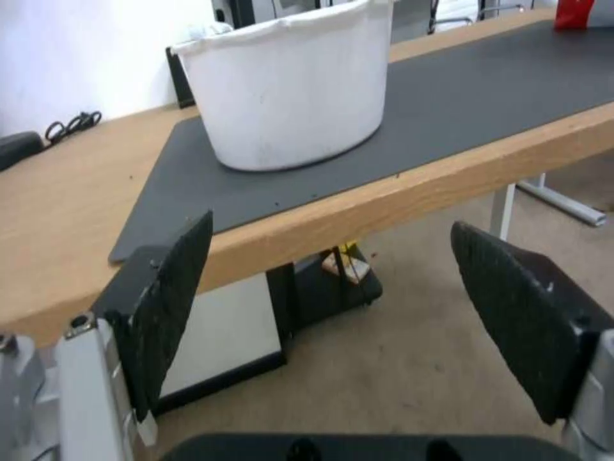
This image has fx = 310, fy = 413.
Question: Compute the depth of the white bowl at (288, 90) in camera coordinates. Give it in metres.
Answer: 0.246

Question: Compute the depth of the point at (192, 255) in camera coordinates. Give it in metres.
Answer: 0.111

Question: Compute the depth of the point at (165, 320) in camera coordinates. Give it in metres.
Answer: 0.092

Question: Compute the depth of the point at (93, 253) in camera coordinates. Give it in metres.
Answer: 0.243

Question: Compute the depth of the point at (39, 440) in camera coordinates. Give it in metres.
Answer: 0.069

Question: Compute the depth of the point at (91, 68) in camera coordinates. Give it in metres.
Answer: 0.723

